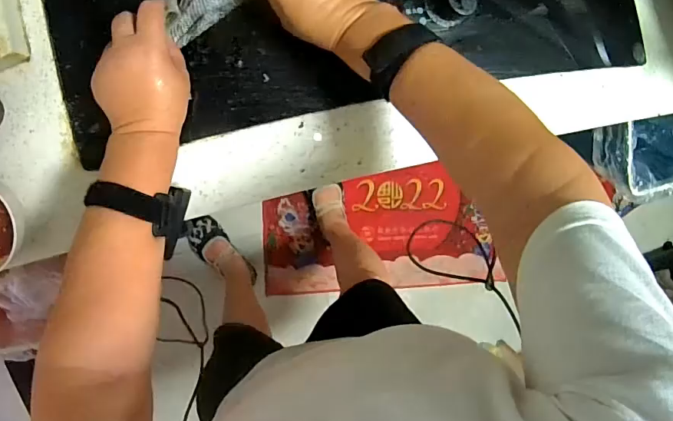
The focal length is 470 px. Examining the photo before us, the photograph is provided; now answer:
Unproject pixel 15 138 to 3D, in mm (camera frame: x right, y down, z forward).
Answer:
(-342, -86, 423)

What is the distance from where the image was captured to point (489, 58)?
0.521 meters

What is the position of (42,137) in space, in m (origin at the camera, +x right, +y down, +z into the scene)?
(-0.308, -0.085, 0.428)

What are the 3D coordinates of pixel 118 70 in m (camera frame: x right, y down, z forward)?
(-0.184, -0.126, 0.367)

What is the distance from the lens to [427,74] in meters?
0.342

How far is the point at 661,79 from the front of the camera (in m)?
0.583

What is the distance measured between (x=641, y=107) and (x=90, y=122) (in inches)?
28.25

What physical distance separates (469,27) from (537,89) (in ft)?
0.385

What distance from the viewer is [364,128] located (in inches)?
19.97

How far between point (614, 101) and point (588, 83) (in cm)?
5.6

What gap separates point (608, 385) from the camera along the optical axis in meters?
0.185

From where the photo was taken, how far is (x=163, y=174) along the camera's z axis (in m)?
0.379

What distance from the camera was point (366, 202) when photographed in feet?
4.343

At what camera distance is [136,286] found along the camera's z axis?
32.4cm

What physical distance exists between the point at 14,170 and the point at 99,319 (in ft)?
0.845

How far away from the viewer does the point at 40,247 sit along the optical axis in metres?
0.438
